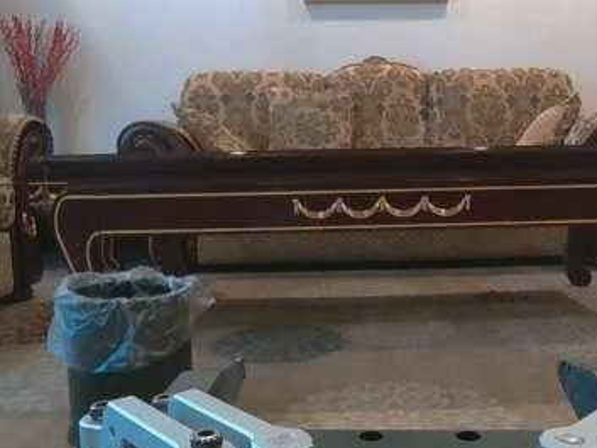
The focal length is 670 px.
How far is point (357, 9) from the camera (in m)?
3.685
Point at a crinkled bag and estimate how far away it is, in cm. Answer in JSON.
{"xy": [117, 322], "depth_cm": 108.9}
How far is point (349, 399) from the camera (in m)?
1.343
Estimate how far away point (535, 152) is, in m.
1.662
